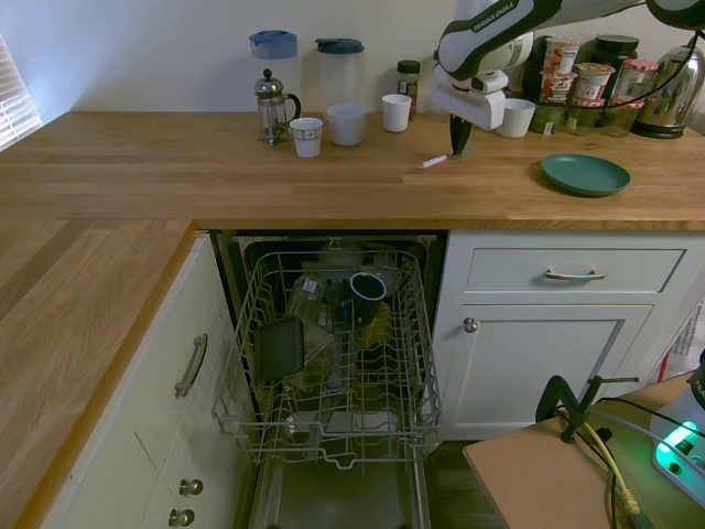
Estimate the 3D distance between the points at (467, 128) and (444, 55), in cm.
24.9
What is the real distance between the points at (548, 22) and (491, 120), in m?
0.28
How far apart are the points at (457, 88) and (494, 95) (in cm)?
8.4
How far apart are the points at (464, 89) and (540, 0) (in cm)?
31.5
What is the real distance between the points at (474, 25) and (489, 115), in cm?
22.0
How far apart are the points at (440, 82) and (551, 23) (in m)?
0.37
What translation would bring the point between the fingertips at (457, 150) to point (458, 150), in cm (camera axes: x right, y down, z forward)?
-0.1, 0.4, -1.4
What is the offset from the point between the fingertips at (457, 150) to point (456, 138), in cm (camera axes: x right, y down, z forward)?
-0.9, -2.2, -2.6
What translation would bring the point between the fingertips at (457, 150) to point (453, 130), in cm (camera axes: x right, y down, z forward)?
-1.8, -3.8, -3.1
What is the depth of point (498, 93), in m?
0.89
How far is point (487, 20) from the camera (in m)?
0.69
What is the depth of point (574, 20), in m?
0.63
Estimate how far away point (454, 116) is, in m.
1.00
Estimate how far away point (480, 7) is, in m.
0.81
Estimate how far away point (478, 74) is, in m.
0.79
